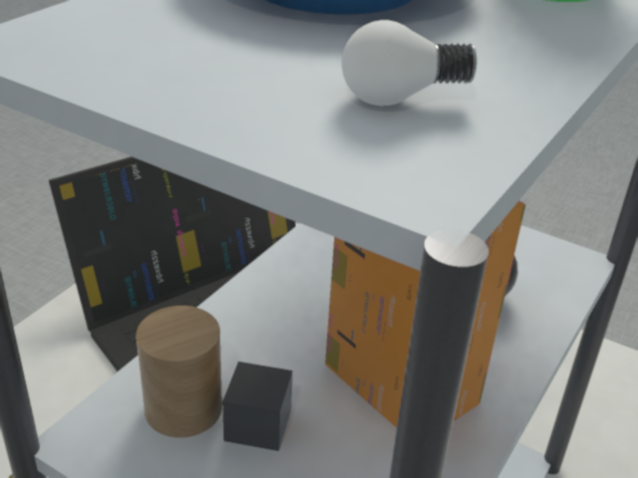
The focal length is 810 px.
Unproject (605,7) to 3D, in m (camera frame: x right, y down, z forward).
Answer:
(0.165, -0.134, 0.467)

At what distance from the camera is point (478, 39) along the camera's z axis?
416mm

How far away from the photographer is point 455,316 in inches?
10.44

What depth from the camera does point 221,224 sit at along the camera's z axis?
1.115m

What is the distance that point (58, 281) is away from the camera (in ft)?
7.076

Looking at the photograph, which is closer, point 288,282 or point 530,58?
point 530,58

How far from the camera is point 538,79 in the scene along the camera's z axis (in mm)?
377

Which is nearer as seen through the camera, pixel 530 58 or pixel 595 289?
pixel 530 58

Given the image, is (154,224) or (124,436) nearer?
(124,436)

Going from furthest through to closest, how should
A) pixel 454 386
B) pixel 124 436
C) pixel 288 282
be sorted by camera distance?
pixel 288 282 > pixel 124 436 > pixel 454 386

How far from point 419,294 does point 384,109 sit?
104 mm

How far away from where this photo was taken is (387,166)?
11.92 inches

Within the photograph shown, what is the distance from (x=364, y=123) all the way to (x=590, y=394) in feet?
2.555

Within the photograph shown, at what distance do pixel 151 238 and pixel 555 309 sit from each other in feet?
1.862

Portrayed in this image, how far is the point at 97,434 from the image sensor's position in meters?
0.542

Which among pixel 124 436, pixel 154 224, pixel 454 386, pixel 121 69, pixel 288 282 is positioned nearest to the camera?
pixel 454 386

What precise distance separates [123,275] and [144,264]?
0.102 ft

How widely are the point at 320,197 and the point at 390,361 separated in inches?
10.83

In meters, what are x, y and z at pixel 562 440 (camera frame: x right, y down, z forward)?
(0.260, 0.215, 0.864)

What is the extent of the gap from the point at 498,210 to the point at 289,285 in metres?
0.404

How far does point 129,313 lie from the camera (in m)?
1.062

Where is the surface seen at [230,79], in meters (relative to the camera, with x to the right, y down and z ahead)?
(-0.039, -0.071, 0.361)

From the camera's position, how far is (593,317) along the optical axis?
771 millimetres
